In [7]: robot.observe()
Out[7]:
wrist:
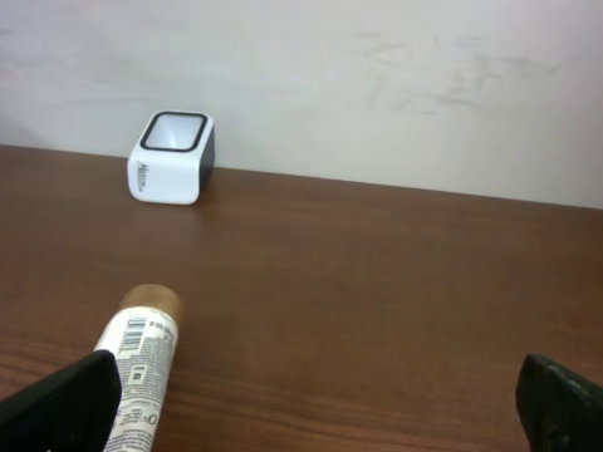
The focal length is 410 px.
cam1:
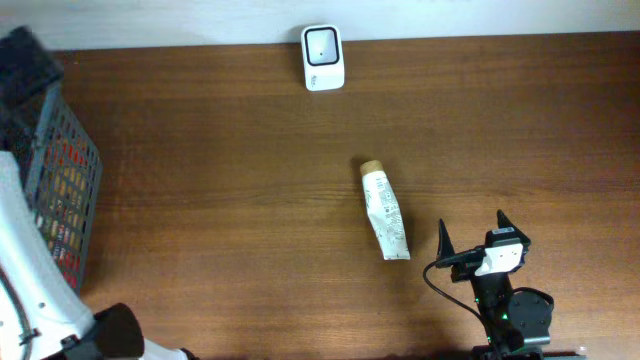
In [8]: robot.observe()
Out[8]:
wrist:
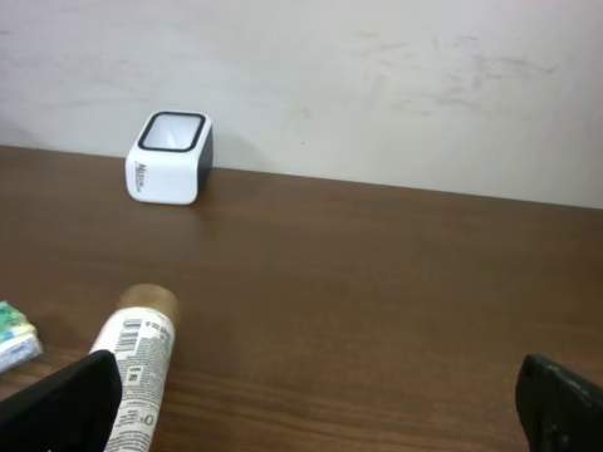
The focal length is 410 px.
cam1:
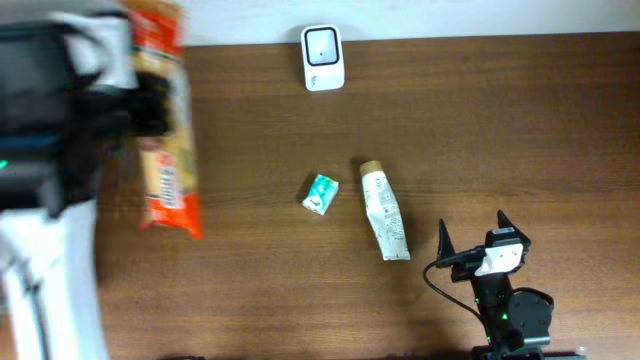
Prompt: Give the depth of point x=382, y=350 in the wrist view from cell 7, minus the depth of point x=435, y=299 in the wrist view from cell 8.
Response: -6.1 centimetres

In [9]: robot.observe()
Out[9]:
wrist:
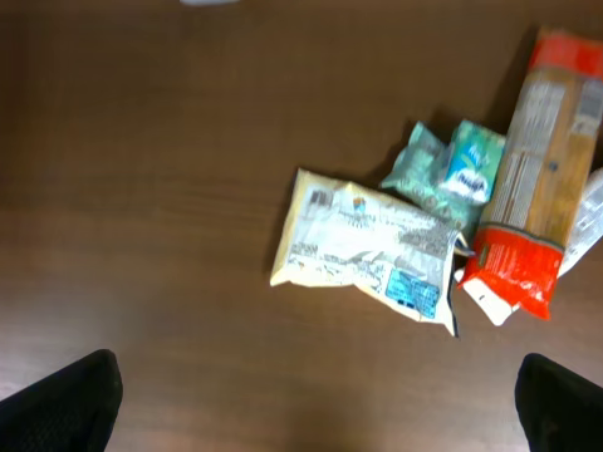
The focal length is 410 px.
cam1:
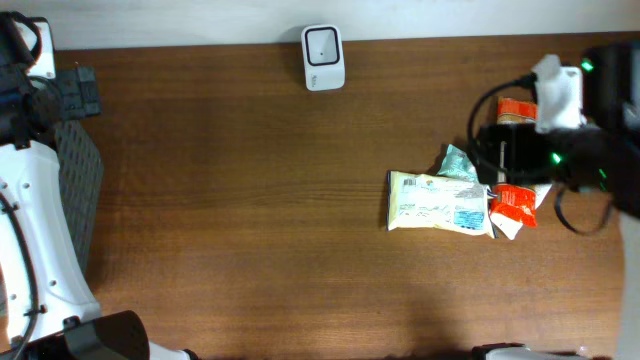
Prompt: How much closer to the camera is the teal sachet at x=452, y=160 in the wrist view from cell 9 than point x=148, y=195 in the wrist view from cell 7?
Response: 12.2 centimetres

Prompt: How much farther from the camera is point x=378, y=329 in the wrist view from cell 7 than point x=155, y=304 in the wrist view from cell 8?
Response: 5.4 centimetres

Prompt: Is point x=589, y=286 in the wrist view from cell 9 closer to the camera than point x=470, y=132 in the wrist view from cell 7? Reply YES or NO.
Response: YES

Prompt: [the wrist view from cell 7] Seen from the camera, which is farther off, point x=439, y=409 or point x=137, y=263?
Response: Point x=137, y=263

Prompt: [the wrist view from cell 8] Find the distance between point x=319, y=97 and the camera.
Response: 57.9 centimetres

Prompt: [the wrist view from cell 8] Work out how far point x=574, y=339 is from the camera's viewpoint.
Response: 35.5 centimetres

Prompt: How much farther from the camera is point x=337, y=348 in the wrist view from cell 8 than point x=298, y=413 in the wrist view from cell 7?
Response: 5.3 centimetres

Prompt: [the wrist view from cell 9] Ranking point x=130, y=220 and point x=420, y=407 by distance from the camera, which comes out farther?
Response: Point x=130, y=220

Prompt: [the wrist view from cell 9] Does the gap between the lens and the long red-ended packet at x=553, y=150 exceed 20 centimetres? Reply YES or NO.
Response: YES

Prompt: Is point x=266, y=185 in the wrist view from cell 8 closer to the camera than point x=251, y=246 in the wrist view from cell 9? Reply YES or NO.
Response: NO

